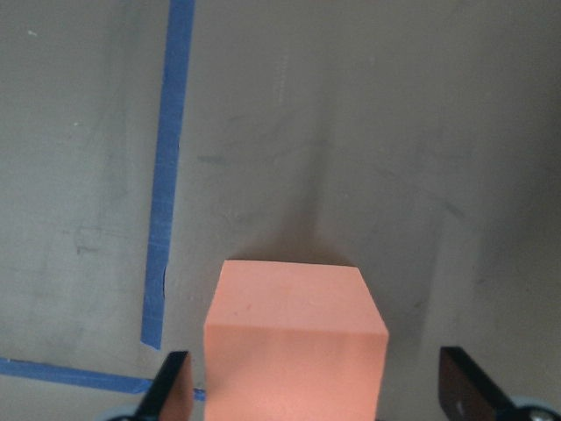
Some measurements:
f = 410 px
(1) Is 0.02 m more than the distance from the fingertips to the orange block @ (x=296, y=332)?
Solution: Nope
